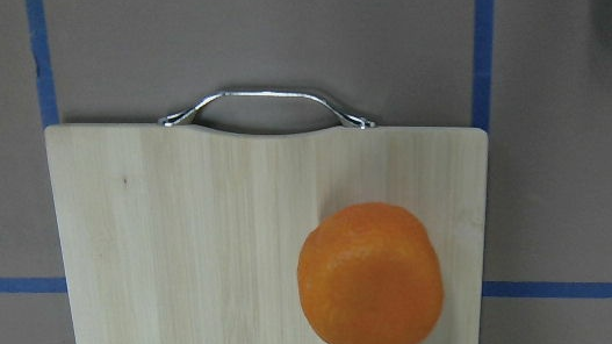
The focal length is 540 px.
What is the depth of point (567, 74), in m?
0.28
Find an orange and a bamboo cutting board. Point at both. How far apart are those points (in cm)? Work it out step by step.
Orange: pixel (369, 270), depth: about 23.6 cm
Bamboo cutting board: pixel (186, 222), depth: about 30.5 cm
Gap across the image: about 10.4 cm
Depth gap = 30.5 - 23.6 = 6.9 cm
Straight-line distance = sqrt(gap across the image^2 + depth gap^2) = sqrt(10.4^2 + 6.9^2) = 12.5 cm
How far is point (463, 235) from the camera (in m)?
0.30
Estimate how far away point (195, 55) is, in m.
0.29
